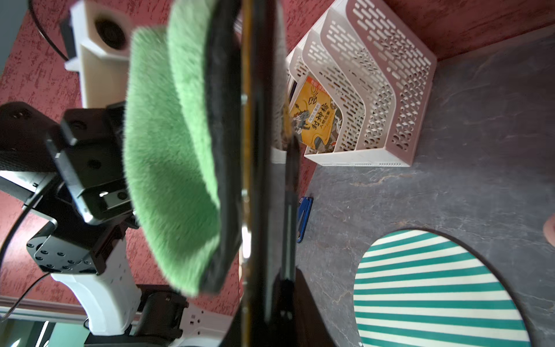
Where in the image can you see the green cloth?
(168, 156)

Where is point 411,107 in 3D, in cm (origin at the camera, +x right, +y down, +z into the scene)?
(30.8, -13.0, 43.6)

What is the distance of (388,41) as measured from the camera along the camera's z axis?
0.402 metres

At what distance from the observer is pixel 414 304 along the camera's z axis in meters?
0.340

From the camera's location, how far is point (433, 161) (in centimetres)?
39.8

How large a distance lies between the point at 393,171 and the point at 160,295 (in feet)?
1.867

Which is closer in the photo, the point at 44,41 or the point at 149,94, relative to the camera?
the point at 149,94

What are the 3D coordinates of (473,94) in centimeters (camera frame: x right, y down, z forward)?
(38.7, -13.5, 37.6)

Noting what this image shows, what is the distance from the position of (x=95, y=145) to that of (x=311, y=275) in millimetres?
603

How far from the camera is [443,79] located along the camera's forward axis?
0.439 meters

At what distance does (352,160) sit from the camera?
54.3 cm

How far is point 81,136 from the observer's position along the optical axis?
0.398 feet

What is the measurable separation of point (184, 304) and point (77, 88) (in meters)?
0.635

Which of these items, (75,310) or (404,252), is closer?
(404,252)

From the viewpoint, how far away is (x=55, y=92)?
548mm

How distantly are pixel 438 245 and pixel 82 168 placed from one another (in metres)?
0.477

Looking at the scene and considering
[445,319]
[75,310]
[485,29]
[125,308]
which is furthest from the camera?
[75,310]

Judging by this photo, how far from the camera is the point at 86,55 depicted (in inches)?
5.55
